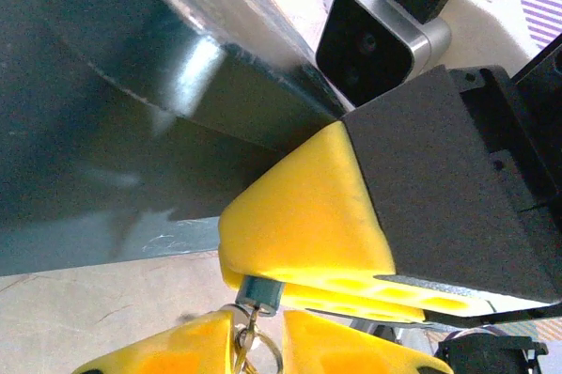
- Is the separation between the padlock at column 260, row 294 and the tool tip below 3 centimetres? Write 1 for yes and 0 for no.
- 1
